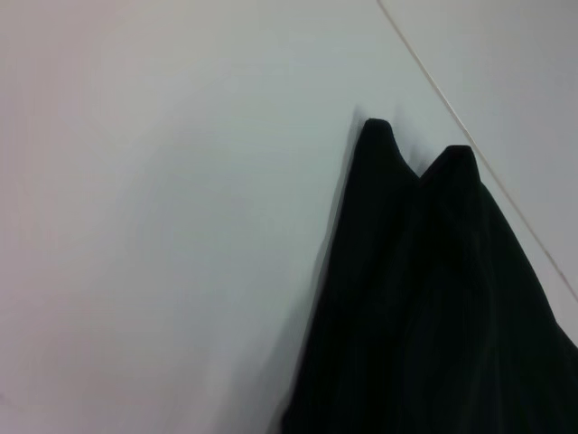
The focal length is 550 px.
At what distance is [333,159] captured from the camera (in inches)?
9.62

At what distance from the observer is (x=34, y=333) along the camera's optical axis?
0.14m

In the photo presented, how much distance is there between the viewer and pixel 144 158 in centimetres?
16.9

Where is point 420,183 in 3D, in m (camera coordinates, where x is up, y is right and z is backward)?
(0.018, 0.069, -0.278)

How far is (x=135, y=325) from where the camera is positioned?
0.510 ft

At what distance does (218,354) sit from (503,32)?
0.40m

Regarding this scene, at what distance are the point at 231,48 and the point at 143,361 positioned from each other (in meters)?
0.12

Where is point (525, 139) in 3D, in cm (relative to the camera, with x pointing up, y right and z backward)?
(6.4, 19.4, -44.6)

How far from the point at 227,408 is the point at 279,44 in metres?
0.14

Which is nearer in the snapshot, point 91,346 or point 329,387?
point 91,346

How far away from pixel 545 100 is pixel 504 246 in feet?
0.76

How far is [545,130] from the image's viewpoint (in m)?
0.50

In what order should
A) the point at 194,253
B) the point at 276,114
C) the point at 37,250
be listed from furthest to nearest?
the point at 276,114
the point at 194,253
the point at 37,250

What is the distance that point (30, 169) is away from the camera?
142mm

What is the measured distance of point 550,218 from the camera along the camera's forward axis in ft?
1.49

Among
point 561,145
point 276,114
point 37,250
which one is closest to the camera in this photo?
point 37,250

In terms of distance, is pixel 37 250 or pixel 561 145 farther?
pixel 561 145

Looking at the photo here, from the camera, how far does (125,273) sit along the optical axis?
0.513 ft

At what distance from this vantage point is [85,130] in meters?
0.16

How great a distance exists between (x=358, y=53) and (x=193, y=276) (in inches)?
6.25

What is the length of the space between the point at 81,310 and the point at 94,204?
0.096ft

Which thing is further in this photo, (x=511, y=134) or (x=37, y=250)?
(x=511, y=134)

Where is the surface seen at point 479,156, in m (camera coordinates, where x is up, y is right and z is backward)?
(0.042, 0.130, -0.366)
